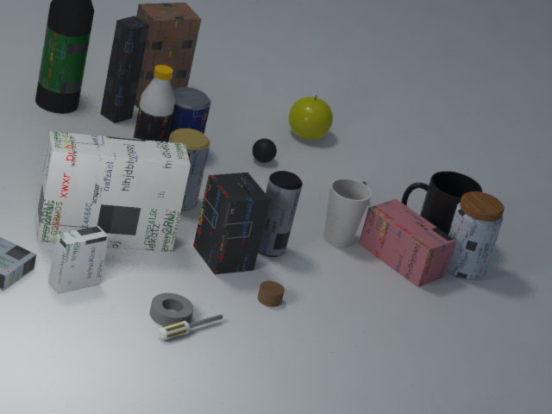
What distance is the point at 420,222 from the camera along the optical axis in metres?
2.766

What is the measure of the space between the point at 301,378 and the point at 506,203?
0.732 meters

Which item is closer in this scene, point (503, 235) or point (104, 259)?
point (104, 259)

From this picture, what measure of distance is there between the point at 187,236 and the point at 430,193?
0.411 metres

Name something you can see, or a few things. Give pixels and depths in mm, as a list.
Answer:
- bottle [156, 107]: 2804 mm

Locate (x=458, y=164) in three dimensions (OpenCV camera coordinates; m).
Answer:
(0.334, -0.078, 3.124)

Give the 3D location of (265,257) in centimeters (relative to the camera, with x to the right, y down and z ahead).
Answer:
(-1.7, 8.0, 271.6)

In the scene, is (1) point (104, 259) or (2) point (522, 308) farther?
(2) point (522, 308)

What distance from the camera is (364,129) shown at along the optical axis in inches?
124.54

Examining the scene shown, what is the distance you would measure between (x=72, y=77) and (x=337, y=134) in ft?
1.658

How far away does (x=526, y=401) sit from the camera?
2.527 m

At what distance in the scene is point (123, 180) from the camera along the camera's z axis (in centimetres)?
258.5

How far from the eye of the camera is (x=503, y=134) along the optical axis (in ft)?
10.713

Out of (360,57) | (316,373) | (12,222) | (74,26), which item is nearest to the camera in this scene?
(316,373)

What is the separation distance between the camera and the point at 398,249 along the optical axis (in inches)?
108.09

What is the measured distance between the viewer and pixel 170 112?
111.14 inches

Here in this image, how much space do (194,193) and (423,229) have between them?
14.78 inches

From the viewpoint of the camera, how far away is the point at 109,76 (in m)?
2.960
